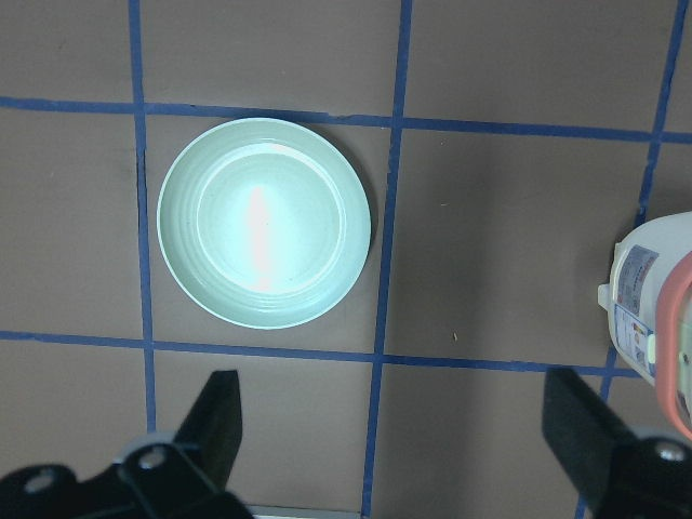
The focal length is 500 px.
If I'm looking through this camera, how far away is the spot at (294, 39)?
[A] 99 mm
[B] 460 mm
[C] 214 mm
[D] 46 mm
[B] 460 mm

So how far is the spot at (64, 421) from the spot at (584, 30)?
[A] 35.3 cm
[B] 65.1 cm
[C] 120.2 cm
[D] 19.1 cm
[B] 65.1 cm

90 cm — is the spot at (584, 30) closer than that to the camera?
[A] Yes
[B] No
[A] Yes

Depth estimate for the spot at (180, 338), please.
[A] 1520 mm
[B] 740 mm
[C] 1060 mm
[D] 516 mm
[D] 516 mm

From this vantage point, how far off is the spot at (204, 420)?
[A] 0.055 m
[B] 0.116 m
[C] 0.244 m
[B] 0.116 m

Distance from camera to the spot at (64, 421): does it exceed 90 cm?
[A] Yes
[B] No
[B] No

